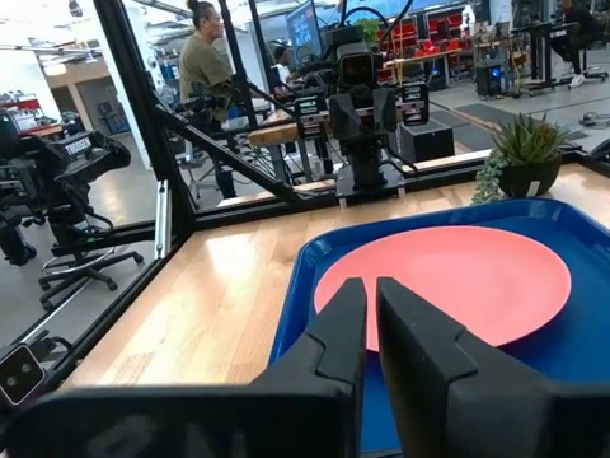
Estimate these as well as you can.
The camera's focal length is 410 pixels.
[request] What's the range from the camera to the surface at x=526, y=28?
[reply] about 13.9 feet
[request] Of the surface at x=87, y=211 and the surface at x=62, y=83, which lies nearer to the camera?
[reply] the surface at x=87, y=211
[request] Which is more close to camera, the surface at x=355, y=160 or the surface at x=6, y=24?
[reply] the surface at x=355, y=160
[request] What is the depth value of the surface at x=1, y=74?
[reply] about 14.2 feet
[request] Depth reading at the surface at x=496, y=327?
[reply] about 1.1 feet
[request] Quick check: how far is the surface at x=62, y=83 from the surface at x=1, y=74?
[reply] about 1.7 feet
